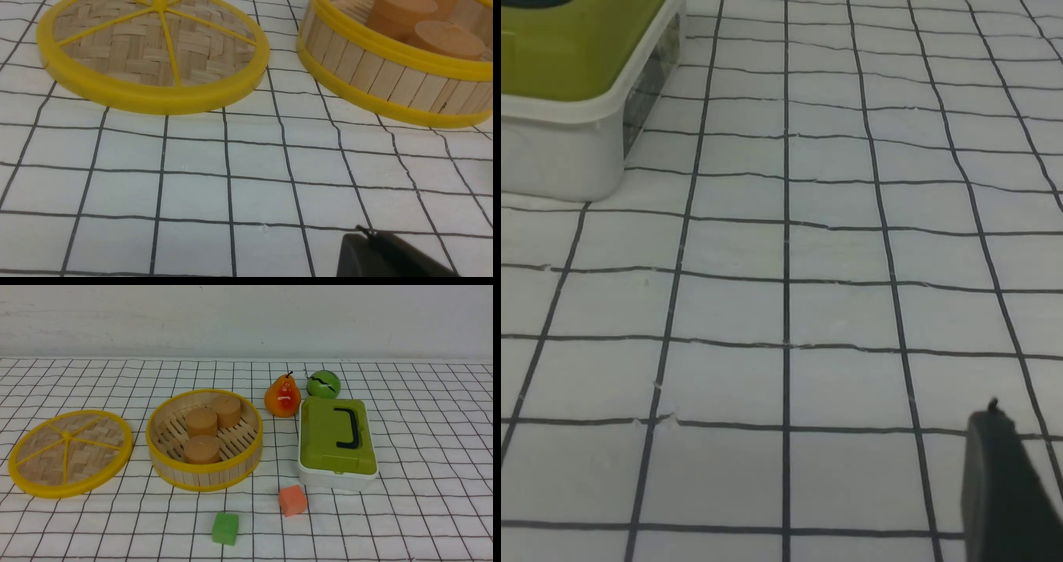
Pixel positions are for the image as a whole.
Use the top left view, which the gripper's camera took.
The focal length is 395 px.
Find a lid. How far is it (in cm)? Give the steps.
Pixel: (153, 48)
Opposite edges: (41, 57), (268, 57)
Size in the image = 268 - 41 = 227 px
Actual size ≈ 21.4 cm
Distance from the camera = focal length × actual size / size in the image = 395 × 21.4 / 227 = 37.2 cm
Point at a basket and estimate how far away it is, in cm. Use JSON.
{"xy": [370, 65], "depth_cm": 35.9}
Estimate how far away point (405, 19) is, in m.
0.383
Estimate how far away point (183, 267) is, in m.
0.241
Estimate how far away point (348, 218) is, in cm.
28.7
